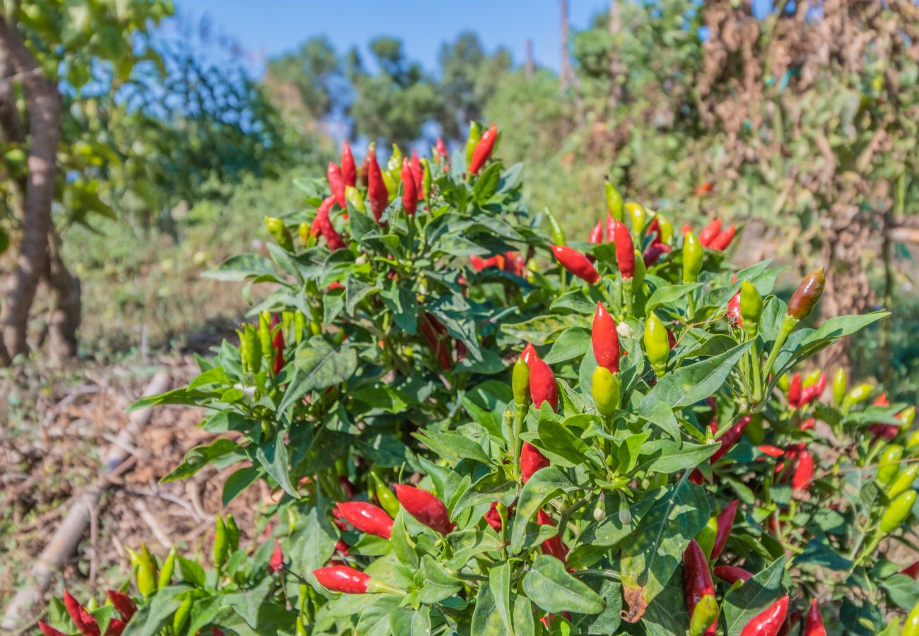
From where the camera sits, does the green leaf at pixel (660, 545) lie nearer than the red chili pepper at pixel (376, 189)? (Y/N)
Y

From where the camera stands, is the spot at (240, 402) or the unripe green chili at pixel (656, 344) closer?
The unripe green chili at pixel (656, 344).

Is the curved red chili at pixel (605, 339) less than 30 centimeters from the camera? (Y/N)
N

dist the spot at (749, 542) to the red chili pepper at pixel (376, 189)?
Estimated: 31.5 centimeters.

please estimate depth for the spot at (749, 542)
Close to 53.2 centimeters.

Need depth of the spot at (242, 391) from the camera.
51.6 centimeters or so.

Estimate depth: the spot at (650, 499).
The camera is 42.1 centimeters from the spot at (650, 499).

